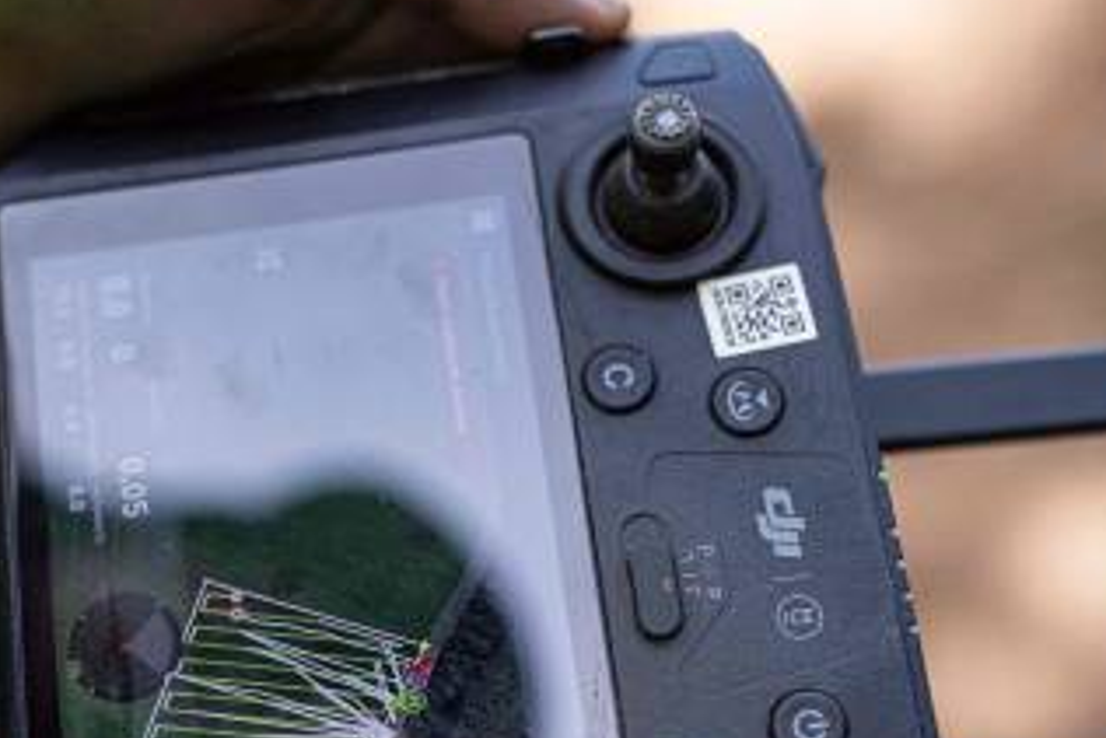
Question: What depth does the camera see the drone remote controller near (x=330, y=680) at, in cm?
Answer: 44.5 centimeters

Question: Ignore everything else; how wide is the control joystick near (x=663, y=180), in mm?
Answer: 17 millimeters

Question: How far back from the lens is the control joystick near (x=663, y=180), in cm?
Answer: 45.8 centimeters

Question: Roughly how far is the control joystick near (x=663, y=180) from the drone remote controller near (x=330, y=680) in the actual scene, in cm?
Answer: 8.2 centimeters

